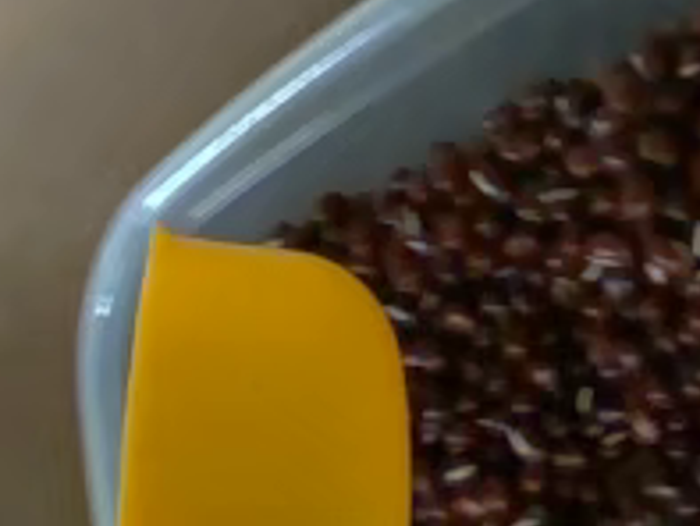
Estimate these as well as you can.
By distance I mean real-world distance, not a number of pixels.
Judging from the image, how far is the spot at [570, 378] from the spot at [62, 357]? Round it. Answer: My estimate is 23 cm.
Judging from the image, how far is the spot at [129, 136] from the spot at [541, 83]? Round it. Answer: My estimate is 20 cm.
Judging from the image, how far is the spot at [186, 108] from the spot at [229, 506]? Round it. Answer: My estimate is 24 cm.
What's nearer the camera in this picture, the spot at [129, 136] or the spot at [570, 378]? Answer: The spot at [570, 378] is in front.
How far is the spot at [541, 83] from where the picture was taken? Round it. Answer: 20 cm or so.
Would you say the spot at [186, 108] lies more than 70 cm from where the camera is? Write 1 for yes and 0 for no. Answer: 0
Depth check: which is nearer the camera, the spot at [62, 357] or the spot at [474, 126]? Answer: The spot at [474, 126] is the nearer one.
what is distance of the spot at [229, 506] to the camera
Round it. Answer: Somewhere near 12 cm.
